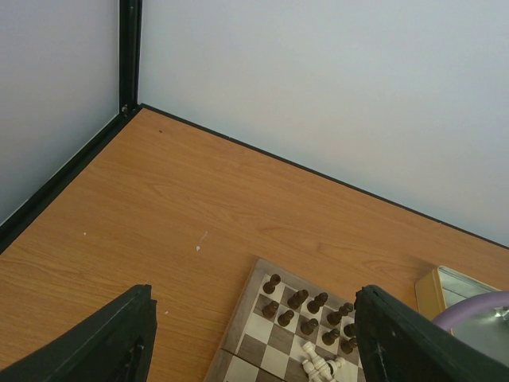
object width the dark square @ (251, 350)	29 mm.
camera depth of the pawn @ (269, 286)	425 mm.
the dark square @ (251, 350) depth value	372 mm.
